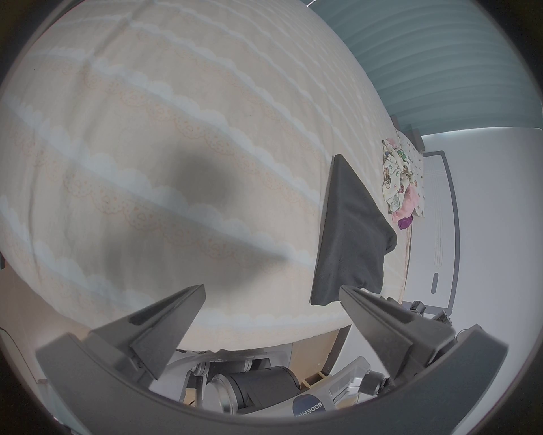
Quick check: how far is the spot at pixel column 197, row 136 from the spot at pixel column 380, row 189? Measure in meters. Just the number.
0.487
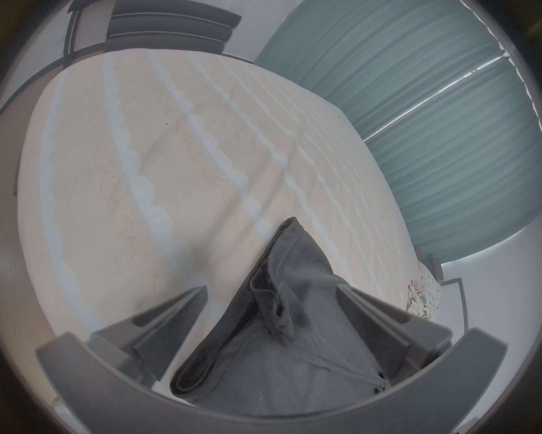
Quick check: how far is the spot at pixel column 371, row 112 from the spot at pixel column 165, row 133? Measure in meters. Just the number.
1.613
